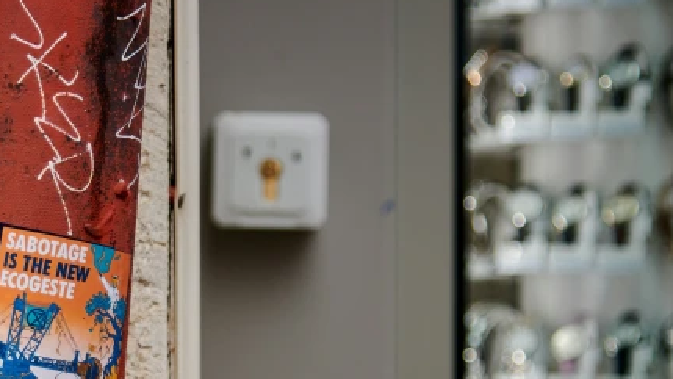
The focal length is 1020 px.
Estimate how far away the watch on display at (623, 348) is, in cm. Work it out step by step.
Edges: (641, 316), (607, 373)
True span ≈ 15.5 cm
Span in the image = √((641 - 607)² + (373 - 316)²) = 66 px
Depth = focal length · true span / span in the image = 1020 · 15.5 / 66 = 239.5 cm
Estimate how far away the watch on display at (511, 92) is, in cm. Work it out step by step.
Edges: (506, 50), (506, 134)
True span ≈ 18.5 cm
Span in the image = 134 - 50 = 84 px
Depth = focal length · true span / span in the image = 1020 · 18.5 / 84 = 224.6 cm
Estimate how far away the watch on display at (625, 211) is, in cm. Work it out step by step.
Edges: (624, 183), (624, 248)
True span ≈ 15.3 cm
Span in the image = 248 - 183 = 65 px
Depth = focal length · true span / span in the image = 1020 · 15.3 / 65 = 240.1 cm
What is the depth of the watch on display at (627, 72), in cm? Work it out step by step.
Edges: (643, 51), (599, 105)
True span ≈ 16.3 cm
Span in the image = √((643 - 599)² + (105 - 51)²) = 70 px
Depth = focal length · true span / span in the image = 1020 · 16.3 / 70 = 237.5 cm
